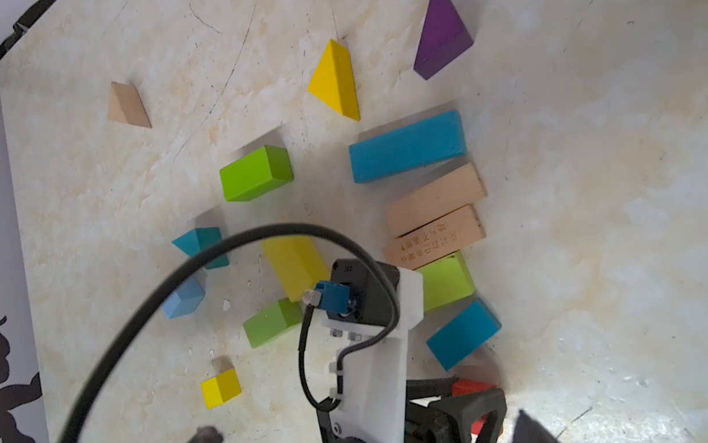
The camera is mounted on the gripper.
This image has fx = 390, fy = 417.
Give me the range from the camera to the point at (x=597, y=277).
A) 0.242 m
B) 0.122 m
A
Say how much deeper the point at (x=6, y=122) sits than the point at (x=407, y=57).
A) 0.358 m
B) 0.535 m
A
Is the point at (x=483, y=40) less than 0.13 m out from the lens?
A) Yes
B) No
B
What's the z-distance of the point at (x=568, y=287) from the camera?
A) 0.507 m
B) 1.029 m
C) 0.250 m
C
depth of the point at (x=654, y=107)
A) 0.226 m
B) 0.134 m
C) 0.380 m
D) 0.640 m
A
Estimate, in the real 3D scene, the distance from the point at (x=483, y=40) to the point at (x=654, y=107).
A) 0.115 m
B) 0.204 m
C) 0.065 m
A
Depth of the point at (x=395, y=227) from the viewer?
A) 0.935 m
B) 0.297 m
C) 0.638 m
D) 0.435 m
B
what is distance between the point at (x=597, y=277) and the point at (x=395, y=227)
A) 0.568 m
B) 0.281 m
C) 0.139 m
C
